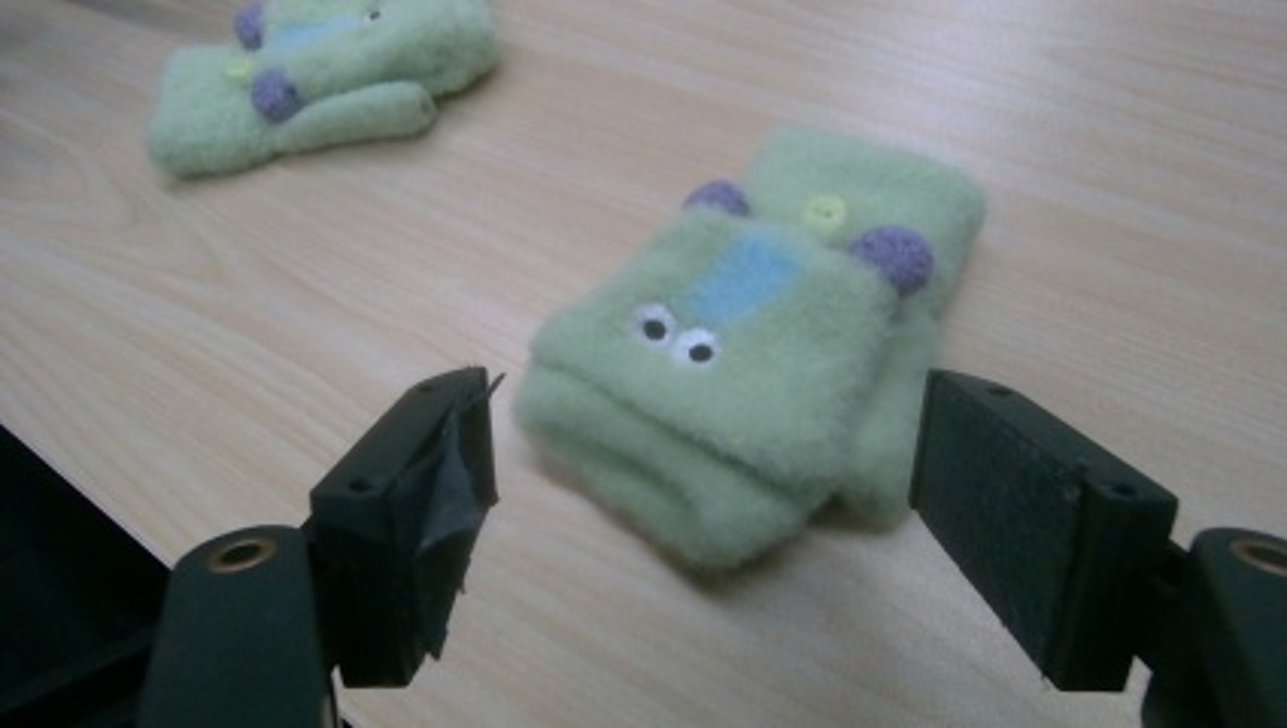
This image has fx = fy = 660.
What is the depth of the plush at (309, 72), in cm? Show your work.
Actual size ≈ 11.1 cm
Opposite edges: (160, 103), (493, 36)
Apparent size = √((493 − 160)² + (103 − 36)²) = 340 px
Distance from the camera = focal length × actual size / apparent size = 660 × 11.1 / 340 = 21.5 cm
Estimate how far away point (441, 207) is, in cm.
19.7
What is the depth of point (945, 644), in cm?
12.0
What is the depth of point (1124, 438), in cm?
13.6
